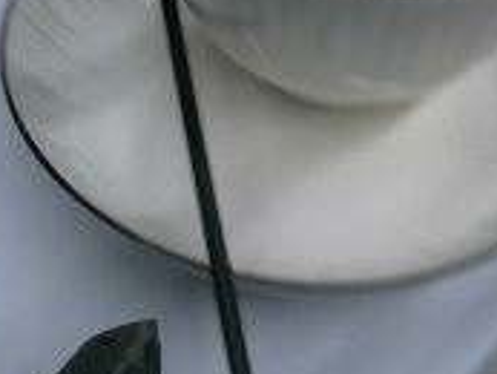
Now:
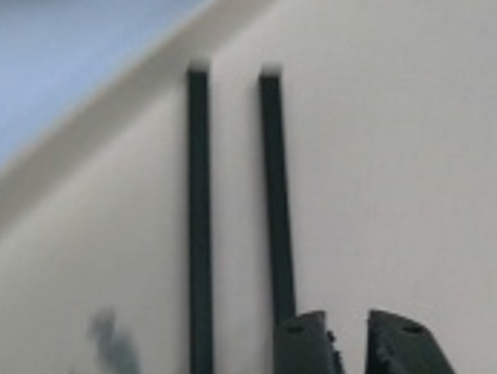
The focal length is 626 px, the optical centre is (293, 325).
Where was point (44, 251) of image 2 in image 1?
out of view
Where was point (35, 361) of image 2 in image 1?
out of view
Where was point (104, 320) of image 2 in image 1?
out of view
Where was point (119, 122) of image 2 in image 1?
out of view
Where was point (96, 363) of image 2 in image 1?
out of view
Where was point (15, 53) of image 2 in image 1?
out of view
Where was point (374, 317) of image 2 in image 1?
on the gripper
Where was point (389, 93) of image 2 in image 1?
out of view
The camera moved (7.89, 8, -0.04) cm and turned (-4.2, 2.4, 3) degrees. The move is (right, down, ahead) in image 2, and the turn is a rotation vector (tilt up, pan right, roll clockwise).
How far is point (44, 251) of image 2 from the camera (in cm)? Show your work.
In image 1: out of view, so can't triangulate
Depth by eye ≈ 15.4 cm
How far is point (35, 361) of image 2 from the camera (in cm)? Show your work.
In image 1: out of view, so can't triangulate
Depth by eye ≈ 14.4 cm
